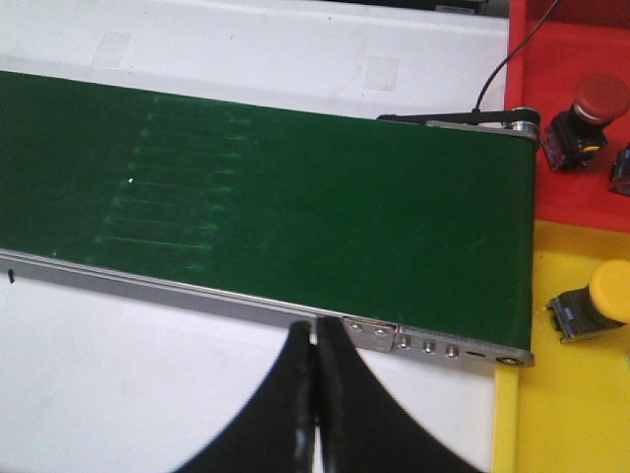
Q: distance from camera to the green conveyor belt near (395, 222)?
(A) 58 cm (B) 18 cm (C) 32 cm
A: (C)
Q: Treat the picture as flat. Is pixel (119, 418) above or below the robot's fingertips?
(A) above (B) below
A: (B)
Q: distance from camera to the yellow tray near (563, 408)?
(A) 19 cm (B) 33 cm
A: (B)
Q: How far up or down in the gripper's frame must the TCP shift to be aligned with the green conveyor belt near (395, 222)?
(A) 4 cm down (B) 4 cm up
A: (A)
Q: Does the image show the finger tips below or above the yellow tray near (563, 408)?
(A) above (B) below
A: (A)
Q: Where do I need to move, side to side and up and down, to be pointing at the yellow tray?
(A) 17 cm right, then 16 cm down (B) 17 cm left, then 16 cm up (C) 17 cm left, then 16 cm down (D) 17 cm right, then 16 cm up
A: (A)
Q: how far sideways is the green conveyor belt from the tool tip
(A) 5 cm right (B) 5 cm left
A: (A)
